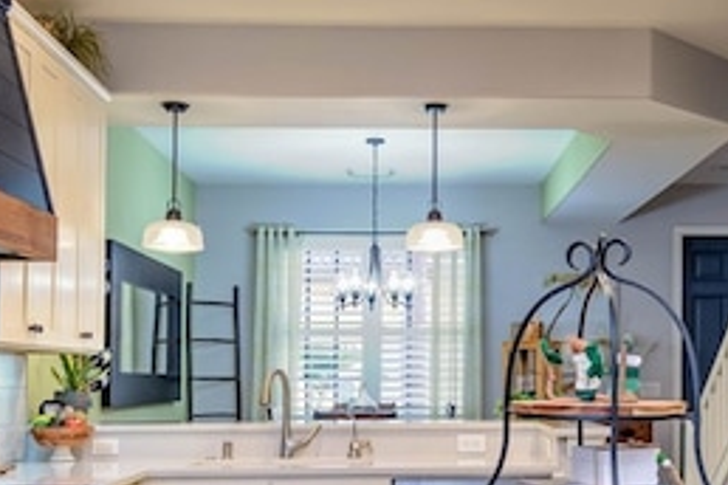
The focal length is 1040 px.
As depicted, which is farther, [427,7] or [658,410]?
[427,7]

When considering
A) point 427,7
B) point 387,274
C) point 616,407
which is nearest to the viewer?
point 616,407

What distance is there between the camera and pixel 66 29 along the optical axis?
4229 mm

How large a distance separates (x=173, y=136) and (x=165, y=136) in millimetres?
624

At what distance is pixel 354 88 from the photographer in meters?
4.56

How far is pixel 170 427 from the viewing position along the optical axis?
4.60 metres

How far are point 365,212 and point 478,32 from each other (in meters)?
3.91

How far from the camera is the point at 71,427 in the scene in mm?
4188

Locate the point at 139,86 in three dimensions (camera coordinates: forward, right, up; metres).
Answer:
(4.56, -0.93, 0.64)

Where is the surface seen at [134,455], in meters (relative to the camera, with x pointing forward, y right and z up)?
(4.49, -0.98, -0.92)

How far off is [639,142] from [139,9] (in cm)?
247

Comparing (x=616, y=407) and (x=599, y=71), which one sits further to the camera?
(x=599, y=71)

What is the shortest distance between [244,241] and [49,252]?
510cm

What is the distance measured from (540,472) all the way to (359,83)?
1.83 meters

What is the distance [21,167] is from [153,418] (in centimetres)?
350

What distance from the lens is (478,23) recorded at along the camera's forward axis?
4485 millimetres

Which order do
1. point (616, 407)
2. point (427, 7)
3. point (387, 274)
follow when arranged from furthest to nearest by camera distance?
point (387, 274) > point (427, 7) > point (616, 407)

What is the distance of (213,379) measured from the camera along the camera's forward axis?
304 inches

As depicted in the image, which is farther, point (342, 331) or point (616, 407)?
point (342, 331)

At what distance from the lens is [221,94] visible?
15.0ft

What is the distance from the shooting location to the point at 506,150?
6886 mm

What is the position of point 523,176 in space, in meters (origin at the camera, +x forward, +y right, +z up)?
(7.79, 1.21, 0.49)

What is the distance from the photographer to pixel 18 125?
3.17m
